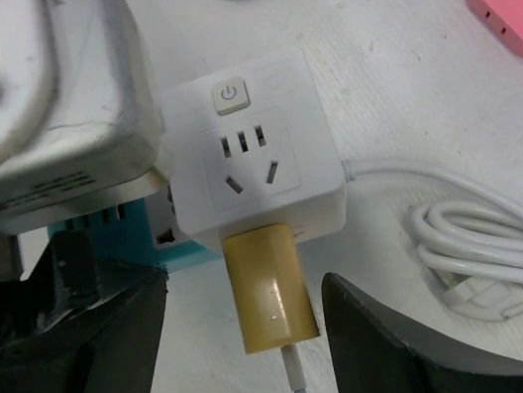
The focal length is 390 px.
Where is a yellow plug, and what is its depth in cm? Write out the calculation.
Pixel: (274, 311)
Edge pixels: (252, 230), (283, 345)
Size in the image = sqrt((283 - 252)^2 + (345 - 230)^2) = 119 px
True size ≈ 4.1 cm
Distance from the camera = focal length * true size / size in the image = 390 * 4.1 / 119 = 13.4 cm
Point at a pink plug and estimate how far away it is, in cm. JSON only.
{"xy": [521, 16], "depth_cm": 20.2}
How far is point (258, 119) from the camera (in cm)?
13.8
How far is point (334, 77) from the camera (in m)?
0.25
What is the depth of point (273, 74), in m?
0.14
